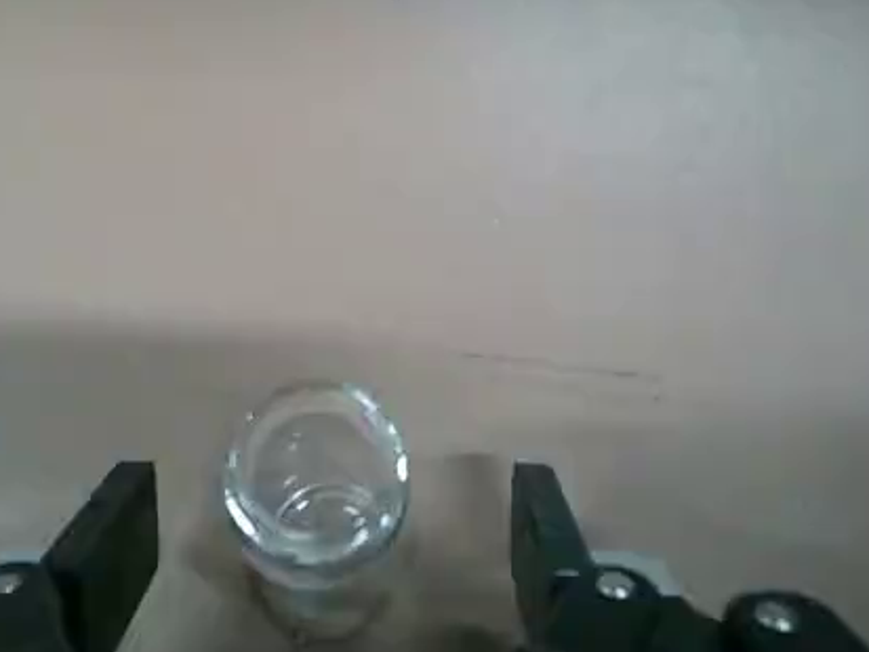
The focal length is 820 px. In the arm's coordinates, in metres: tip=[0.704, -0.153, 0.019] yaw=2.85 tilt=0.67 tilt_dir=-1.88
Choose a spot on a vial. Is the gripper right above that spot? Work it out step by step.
Vial: at (318, 491)
Where the gripper would land: (337, 490)
Offset right in the image ≈ 0.000 m
Offset up in the image ≈ -0.010 m
Image right, in the arm's axes = (cos(yaw), sin(yaw)) = (cos(2.85), sin(2.85)) = (-0.958, 0.287)
Image up, in the arm's axes = (-sin(yaw), cos(yaw)) = (-0.287, -0.958)
Move = offset right · image right + offset up · image up = 0.000 · (-0.958, 0.287) + (-0.010) · (-0.287, -0.958) = (0.003, 0.010) m
Goal = tip + move = (0.704, -0.153) + (0.003, 0.010) = (0.707, -0.143) m
Distance to move = √(0.003² + 0.010²) = 0.010 m
Lined up (within 0.02 m)? 0.010 < 0.02, so yes
